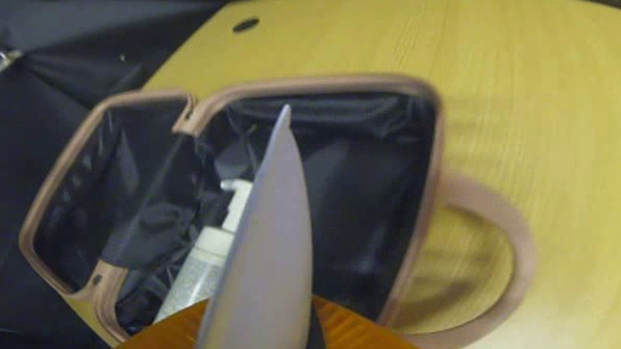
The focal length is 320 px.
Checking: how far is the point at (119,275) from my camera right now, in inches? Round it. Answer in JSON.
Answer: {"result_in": 9}
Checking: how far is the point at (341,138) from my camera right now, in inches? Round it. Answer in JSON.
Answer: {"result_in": 11}
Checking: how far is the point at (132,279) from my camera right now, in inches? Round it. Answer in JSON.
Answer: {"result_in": 9}
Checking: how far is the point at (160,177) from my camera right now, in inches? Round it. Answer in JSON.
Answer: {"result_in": 10}
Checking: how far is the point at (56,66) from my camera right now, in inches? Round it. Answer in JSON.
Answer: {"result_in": 18}
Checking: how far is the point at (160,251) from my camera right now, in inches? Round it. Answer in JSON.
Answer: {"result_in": 10}
